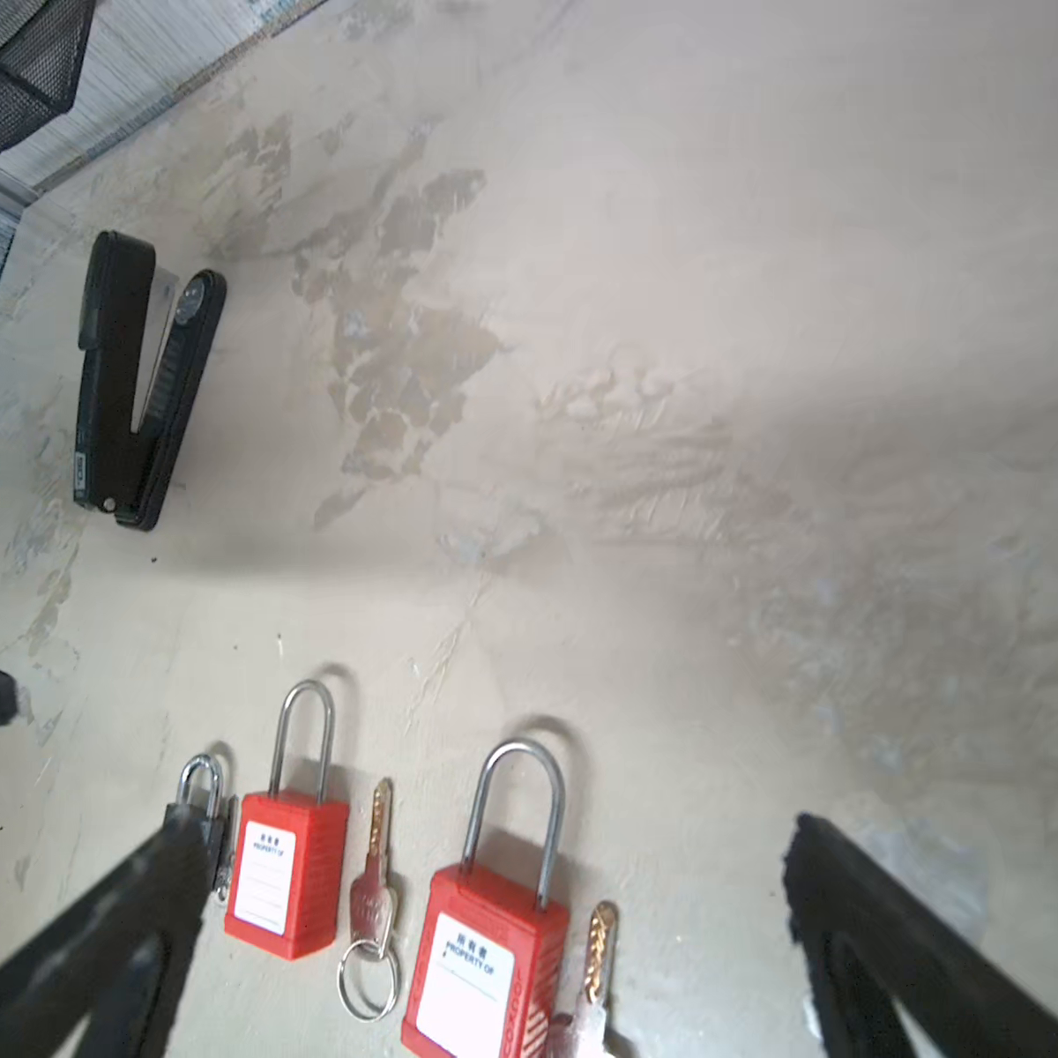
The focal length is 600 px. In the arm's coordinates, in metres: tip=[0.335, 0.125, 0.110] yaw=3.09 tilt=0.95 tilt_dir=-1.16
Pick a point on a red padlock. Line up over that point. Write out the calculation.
Red padlock: at (480, 1001)
Where the gripper would land: (667, 813)
Gap right in the image: about -0.053 m
Gap up in the image: about -0.046 m
Image right, in the arm's axes = (cos(yaw), sin(yaw)) = (cos(3.09), sin(3.09)) = (-0.999, 0.052)
Image up, in the arm's axes = (-sin(yaw), cos(yaw)) = (-0.052, -0.999)
Move = gap right * image right + gap up * image up = -0.053 * (-0.999, 0.052) + (-0.046) * (-0.052, -0.999) = (0.055, 0.043) m
Goal = tip + move = (0.335, 0.125) + (0.055, 0.043) = (0.390, 0.168) m
Length of the move = sqrt(0.055^2 + 0.043^2) = 0.070 m
Lined up to begin with (within 0.02 m)? 0.070 >= 0.02, so no
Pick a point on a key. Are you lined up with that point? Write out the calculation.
Key: at (580, 1023)
Where the gripper would land: (667, 813)
Gap right in the image: about -0.031 m
Gap up in the image: about -0.053 m
Image right, in the arm's axes = (cos(yaw), sin(yaw)) = (cos(3.09), sin(3.09)) = (-0.999, 0.052)
Image up, in the arm's axes = (-sin(yaw), cos(yaw)) = (-0.052, -0.999)
Move = gap right * image right + gap up * image up = -0.031 * (-0.999, 0.052) + (-0.053) * (-0.052, -0.999) = (0.034, 0.051) m
Goal = tip + move = (0.335, 0.125) + (0.034, 0.051) = (0.369, 0.176) m
Length of the move = sqrt(0.034^2 + 0.051^2) = 0.061 m
Lined up (within 0.02 m)? 0.061 >= 0.02, so no
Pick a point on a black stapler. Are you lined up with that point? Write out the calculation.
Black stapler: at (128, 446)
Where the gripper would land: (667, 813)
Gap right in the image: about -0.283 m
Gap up in the image: about 0.171 m
Image right, in the arm's axes = (cos(yaw), sin(yaw)) = (cos(3.09), sin(3.09)) = (-0.999, 0.052)
Image up, in the arm's axes = (-sin(yaw), cos(yaw)) = (-0.052, -0.999)
Move = gap right * image right + gap up * image up = -0.283 * (-0.999, 0.052) + 0.171 * (-0.052, -0.999) = (0.274, -0.186) m
Goal = tip + move = (0.335, 0.125) + (0.274, -0.186) = (0.609, -0.061) m
Length of the move = sqrt(0.274^2 + (-0.186)^2) = 0.331 m
Lined up (within 0.02 m)? 0.331 >= 0.02, so no
